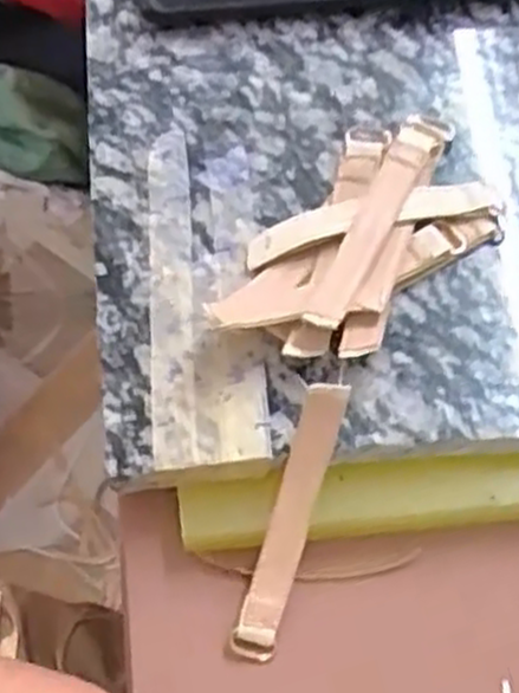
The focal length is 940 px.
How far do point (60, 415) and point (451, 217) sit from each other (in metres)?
0.817

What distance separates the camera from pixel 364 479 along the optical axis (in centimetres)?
31.9

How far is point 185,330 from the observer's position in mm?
331

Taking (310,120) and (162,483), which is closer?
(162,483)

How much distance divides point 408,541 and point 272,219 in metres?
0.125

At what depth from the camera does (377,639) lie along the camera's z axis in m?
0.311

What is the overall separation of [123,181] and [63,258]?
864 mm

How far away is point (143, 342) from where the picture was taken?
330mm

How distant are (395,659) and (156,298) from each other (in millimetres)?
150

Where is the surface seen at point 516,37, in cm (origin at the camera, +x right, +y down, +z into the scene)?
(10.2, -12.1, 38.8)

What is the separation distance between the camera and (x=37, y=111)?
1.215m

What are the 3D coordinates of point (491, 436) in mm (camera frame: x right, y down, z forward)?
(79, 31, 314)

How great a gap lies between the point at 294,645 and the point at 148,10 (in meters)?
0.244

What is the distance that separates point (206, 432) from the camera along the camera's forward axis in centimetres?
31.6

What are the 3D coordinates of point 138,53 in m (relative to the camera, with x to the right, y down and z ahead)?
(-0.045, -0.110, 0.385)

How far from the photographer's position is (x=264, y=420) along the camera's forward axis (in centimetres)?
31.5

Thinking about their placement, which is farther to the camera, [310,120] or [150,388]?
[310,120]

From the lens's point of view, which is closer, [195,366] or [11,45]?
[195,366]

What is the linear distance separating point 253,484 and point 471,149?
0.503 feet

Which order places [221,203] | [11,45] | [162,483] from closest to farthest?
[162,483] → [221,203] → [11,45]

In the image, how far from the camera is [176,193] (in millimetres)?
357

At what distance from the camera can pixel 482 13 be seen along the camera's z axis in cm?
39.0

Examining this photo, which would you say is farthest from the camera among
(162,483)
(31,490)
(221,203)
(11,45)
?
(11,45)
